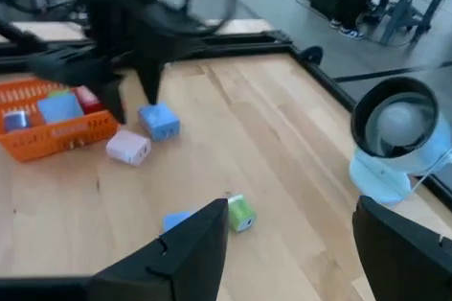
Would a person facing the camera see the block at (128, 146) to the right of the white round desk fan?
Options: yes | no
yes
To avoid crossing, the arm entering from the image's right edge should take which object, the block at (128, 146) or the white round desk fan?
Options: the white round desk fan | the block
the white round desk fan
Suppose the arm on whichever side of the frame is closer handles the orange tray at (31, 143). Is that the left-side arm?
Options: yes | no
yes
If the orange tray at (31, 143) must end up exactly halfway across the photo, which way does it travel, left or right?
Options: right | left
right
